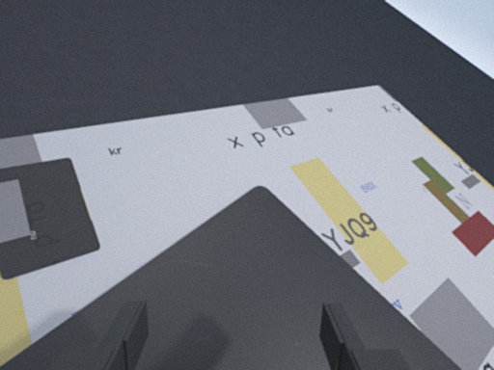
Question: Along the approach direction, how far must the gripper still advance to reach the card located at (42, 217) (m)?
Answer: 0.069 m

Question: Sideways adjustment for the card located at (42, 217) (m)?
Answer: 0.131 m left

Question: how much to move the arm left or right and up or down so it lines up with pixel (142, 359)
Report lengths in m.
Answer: 0.053 m left / 0.040 m down

